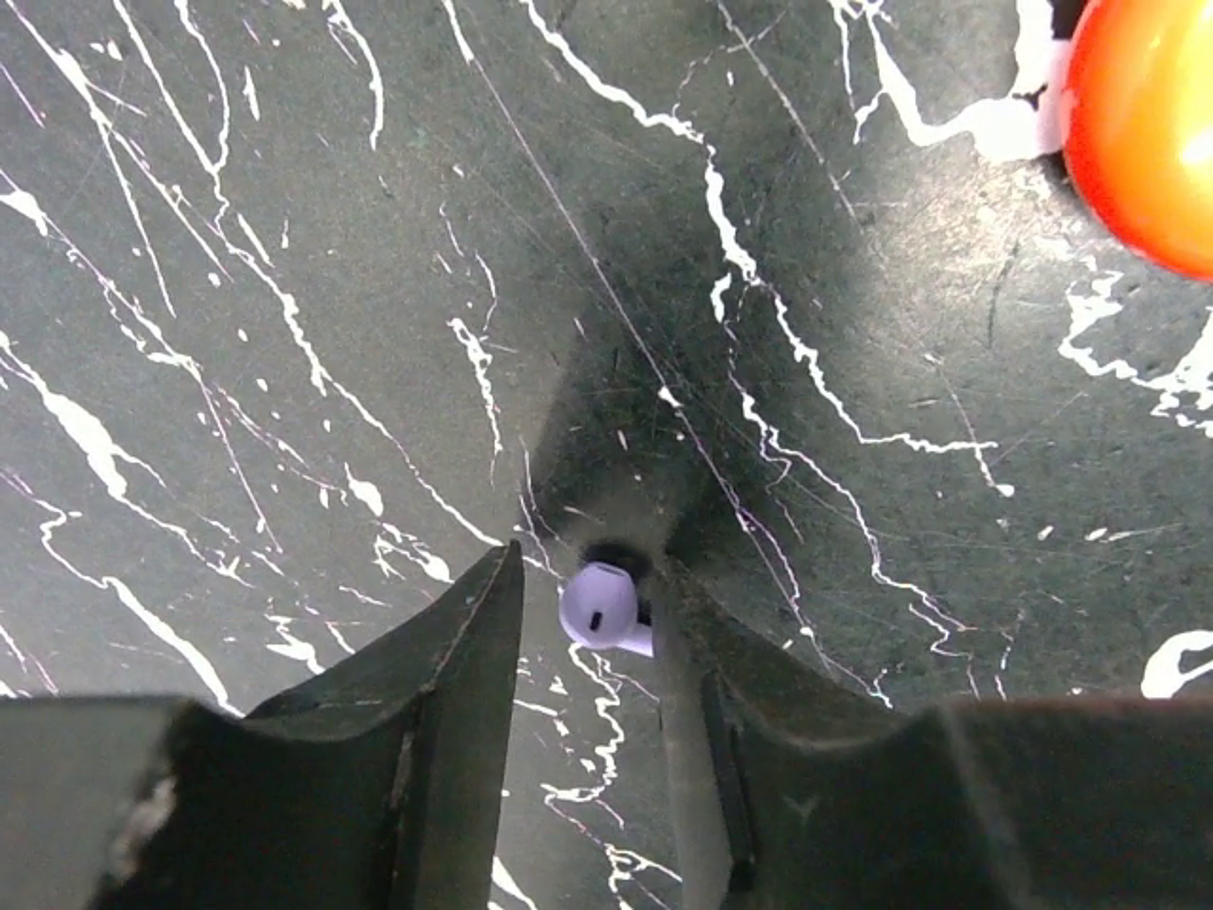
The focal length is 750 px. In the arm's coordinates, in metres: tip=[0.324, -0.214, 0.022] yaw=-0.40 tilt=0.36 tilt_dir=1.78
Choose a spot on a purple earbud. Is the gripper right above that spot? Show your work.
Purple earbud: pixel (599, 605)
Going straight down, the gripper lands at: (586, 544)
Gap right in the picture ≈ 0.004 m
Gap up in the picture ≈ -0.008 m
Picture right, in the arm's axes = (cos(yaw), sin(yaw)) = (cos(-0.40), sin(-0.40)) = (0.921, -0.389)
Picture up, in the arm's axes = (-sin(yaw), cos(yaw)) = (0.389, 0.921)
Move = gap right · picture right + gap up · picture up = 0.004 · (0.921, -0.389) + (-0.008) · (0.389, 0.921) = (0.001, -0.009) m
New position = tip + move = (0.324, -0.214) + (0.001, -0.009) = (0.325, -0.223) m
Length of the move = √(0.001² + (-0.009)²) = 0.009 m
Lined up (within 0.02 m)? 0.009 < 0.02, so yes
